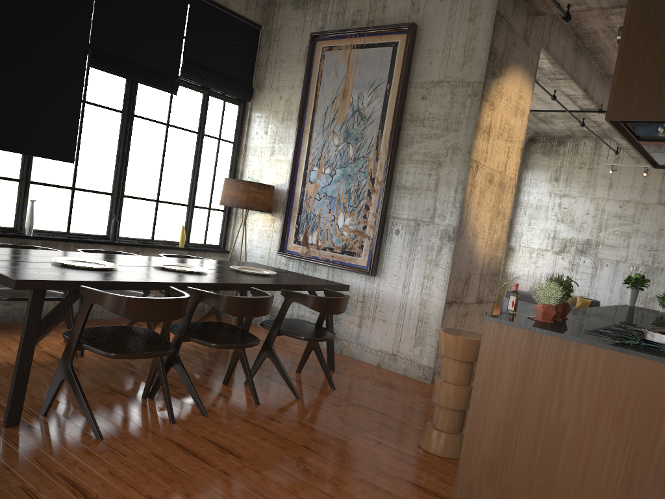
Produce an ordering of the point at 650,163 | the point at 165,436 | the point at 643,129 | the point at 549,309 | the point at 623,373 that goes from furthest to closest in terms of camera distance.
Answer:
the point at 650,163
the point at 165,436
the point at 549,309
the point at 643,129
the point at 623,373

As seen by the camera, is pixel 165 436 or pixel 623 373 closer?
pixel 623 373

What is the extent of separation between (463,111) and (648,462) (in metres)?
4.56

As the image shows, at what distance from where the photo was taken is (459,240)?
669cm

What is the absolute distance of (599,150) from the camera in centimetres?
1617

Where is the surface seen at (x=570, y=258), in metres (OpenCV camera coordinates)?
(6.84, -0.26, 16.55)

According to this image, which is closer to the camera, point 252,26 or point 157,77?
point 157,77

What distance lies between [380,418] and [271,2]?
6.42 metres

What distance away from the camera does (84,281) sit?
410cm

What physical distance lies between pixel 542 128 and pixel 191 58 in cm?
1185

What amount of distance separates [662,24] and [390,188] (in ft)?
13.8

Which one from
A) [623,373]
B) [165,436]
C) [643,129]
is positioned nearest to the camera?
[623,373]

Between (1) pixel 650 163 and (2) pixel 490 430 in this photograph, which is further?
(1) pixel 650 163

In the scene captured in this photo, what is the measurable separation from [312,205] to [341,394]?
118 inches

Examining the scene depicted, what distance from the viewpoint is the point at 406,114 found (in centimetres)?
708

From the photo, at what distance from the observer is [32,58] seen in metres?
6.22

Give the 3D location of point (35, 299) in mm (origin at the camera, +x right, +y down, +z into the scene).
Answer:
(-2036, 213, 3945)

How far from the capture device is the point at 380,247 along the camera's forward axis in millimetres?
7198

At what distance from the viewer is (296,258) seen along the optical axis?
792 cm

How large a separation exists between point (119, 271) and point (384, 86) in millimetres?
4125

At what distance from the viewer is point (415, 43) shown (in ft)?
23.1

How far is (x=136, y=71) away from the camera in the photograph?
23.4 feet

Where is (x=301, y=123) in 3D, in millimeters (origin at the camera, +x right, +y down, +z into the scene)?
(-429, -2015, 8005)
